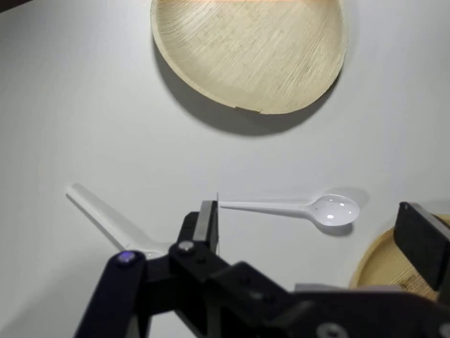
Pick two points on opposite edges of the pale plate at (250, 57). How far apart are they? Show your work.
Actual span ≈ 22.8 cm
Opposite edges: (163, 57), (344, 57)
Span in the image = 344 − 163 = 181 px
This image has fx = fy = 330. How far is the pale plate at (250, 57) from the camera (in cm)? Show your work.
Distance from the camera = focal length × actual span ÷ span in the image = 330 × 22.8 ÷ 181 = 41.6 cm
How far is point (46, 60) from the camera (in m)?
0.392
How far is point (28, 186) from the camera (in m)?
0.365
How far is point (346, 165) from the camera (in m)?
0.414
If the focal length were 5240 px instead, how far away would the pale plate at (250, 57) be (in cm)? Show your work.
Distance from the camera = focal length × actual span ÷ span in the image = 5240 × 22.8 ÷ 181 = 660.1 cm
